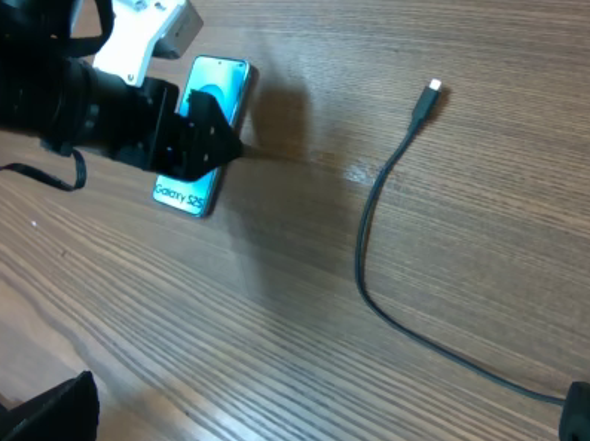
[request] In 3D, how far are the fingertips from the phone, in mm?
[reply] 398
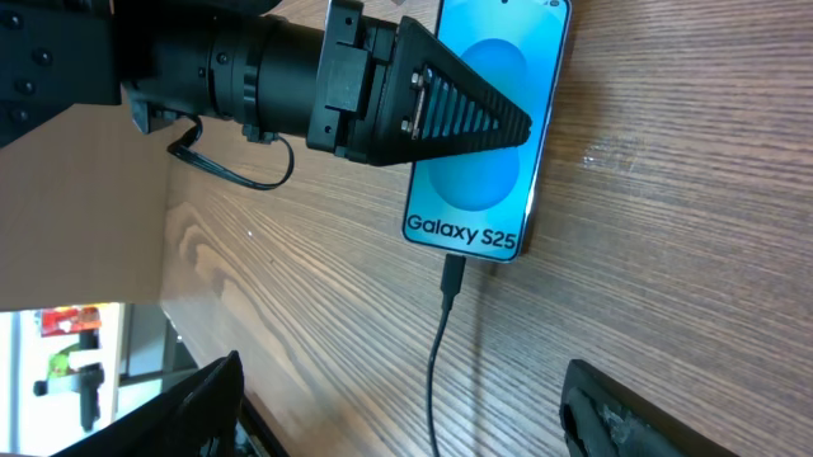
[request] In 3D, how far are the fingertips from the phone, in mm?
[reply] 154
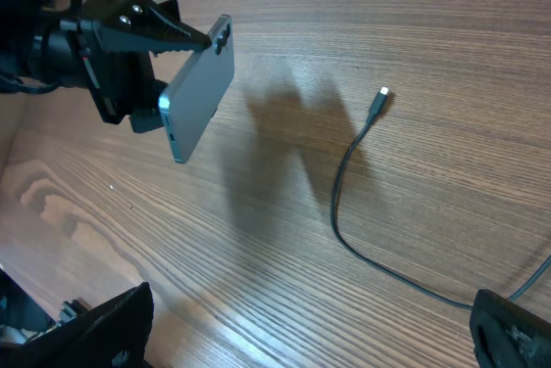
[request] In 3D, how far are the fingertips from the phone, in mm?
[reply] 228
